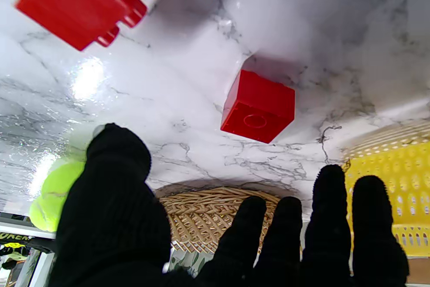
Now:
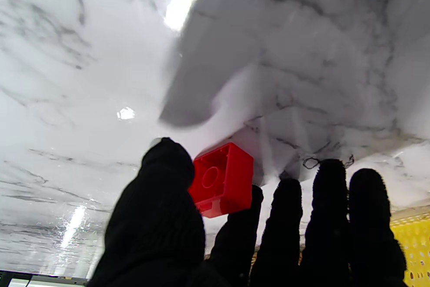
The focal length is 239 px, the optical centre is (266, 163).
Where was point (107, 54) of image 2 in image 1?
out of view
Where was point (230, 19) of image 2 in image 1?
out of view
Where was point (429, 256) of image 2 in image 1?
[413, 179]
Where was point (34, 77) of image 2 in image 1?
out of view
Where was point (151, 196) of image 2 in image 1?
on the gripper
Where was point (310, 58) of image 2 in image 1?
out of view
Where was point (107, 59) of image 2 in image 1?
out of view
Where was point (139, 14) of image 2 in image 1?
out of view
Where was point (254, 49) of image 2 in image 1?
out of view
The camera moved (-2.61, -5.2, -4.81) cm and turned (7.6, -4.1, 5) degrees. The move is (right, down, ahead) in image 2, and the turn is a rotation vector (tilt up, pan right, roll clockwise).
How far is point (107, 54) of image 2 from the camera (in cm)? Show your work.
Match in image 1: out of view, so can't triangulate
Depth by eye ≈ 8.5 cm
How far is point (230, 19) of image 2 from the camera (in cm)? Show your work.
Match in image 1: out of view, so can't triangulate
Depth by eye ≈ 7.4 cm
